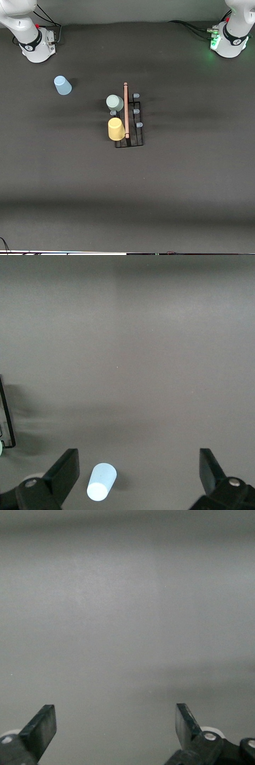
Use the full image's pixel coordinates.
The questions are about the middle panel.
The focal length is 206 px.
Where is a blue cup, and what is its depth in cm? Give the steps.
Location: (101, 482)
Endpoints: (90, 477), (111, 486)
Span in pixels = sqrt((111 - 90)^2 + (486 - 477)^2) = 23 px
True span: about 6.6 cm
Depth = focal length * true span / span in pixels = 206 * 6.6 / 23 = 59.1 cm
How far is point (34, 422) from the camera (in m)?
0.61
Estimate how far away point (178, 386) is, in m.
0.58
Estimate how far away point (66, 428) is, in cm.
61.4
